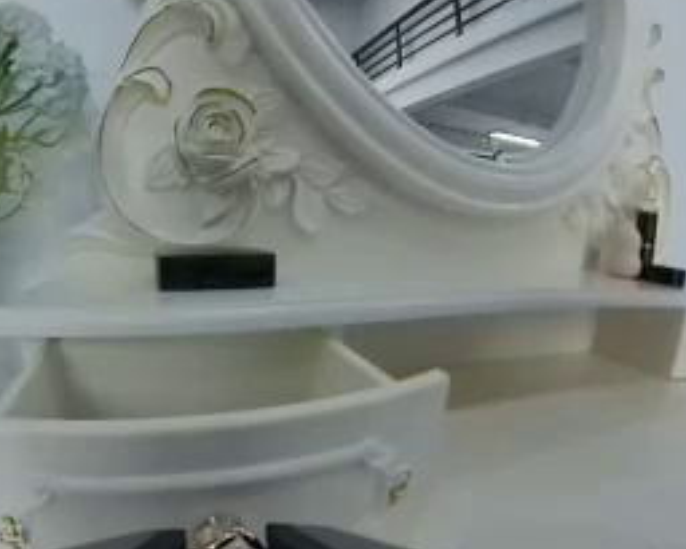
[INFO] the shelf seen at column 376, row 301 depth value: 0.20 meters.
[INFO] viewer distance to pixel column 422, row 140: 0.33 meters.
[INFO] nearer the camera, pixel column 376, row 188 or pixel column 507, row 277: Pixel column 376, row 188.
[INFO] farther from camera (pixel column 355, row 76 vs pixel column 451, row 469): Pixel column 355, row 76.
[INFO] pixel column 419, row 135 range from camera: 0.33 meters.
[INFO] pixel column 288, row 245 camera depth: 0.31 meters.
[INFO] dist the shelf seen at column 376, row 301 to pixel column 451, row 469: 0.11 meters.
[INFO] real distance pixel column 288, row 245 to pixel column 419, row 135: 0.14 meters.
